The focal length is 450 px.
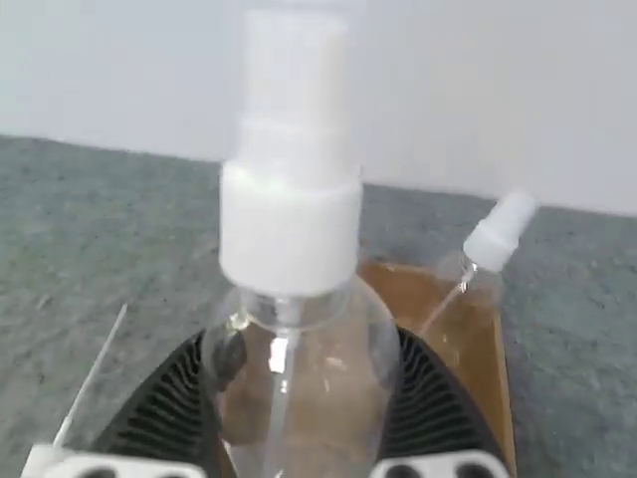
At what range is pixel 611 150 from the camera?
38.8 centimetres

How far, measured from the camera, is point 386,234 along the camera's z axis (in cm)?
40.5

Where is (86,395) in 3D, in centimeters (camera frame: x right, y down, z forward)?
(-15.2, 9.8, 28.5)

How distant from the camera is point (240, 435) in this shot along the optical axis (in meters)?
0.10

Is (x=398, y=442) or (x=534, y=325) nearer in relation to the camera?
(x=398, y=442)

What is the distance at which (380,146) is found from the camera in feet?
1.34

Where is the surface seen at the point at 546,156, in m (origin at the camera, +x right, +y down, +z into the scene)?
(0.194, -0.073, 0.397)

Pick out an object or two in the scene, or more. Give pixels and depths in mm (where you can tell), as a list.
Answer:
- capped bottle [294,389]: 95 mm
- box [484,330]

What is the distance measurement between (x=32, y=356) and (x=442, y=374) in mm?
301

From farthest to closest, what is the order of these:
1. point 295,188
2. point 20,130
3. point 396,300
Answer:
1. point 20,130
2. point 396,300
3. point 295,188

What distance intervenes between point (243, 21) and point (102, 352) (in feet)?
0.85

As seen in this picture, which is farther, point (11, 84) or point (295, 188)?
point (11, 84)

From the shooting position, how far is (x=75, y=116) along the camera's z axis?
432 mm

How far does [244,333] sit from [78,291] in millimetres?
293

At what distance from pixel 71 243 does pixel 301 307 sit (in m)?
0.34

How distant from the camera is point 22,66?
39.7cm

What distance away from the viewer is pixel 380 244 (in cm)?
39.7

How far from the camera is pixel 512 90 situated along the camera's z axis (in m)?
0.36
